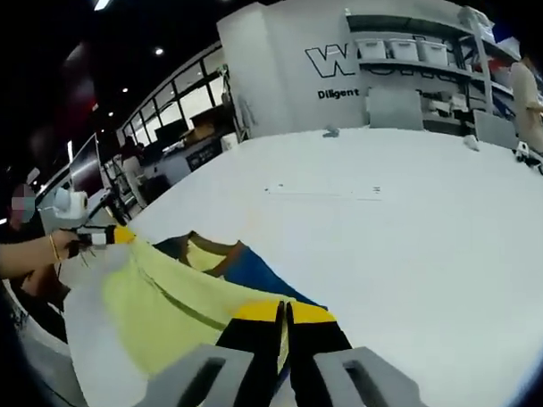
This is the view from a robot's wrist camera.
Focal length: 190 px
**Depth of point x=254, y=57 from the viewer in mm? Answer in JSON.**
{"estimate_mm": 2071}

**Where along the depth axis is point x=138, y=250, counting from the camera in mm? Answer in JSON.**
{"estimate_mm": 269}

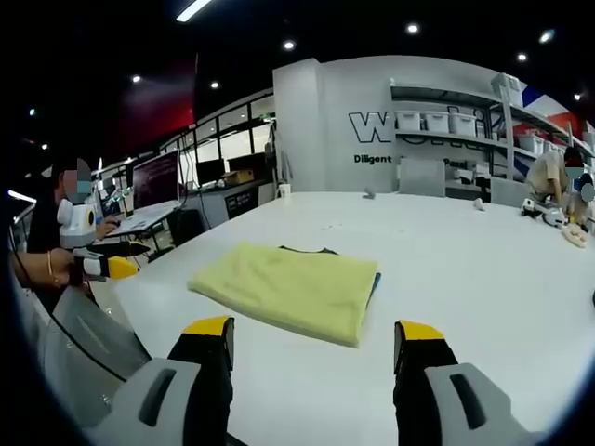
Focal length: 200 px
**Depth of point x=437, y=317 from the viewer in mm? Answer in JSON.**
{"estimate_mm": 254}

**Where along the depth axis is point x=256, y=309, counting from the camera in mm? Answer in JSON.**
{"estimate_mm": 323}

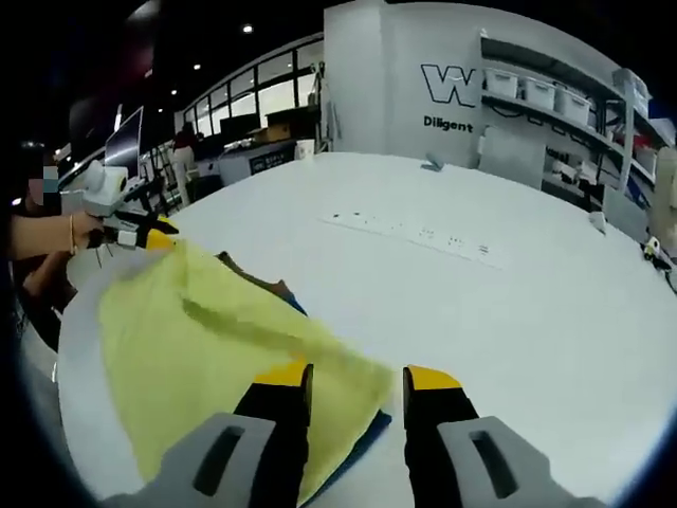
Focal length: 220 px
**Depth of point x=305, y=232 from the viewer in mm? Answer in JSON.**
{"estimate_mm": 335}

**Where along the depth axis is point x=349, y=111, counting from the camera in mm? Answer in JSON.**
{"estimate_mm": 2185}

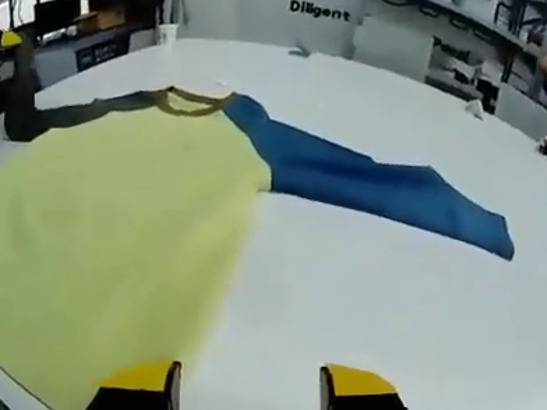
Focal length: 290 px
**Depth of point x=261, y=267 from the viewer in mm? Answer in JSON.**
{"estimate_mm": 202}

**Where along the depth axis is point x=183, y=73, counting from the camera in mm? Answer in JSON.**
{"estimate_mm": 442}

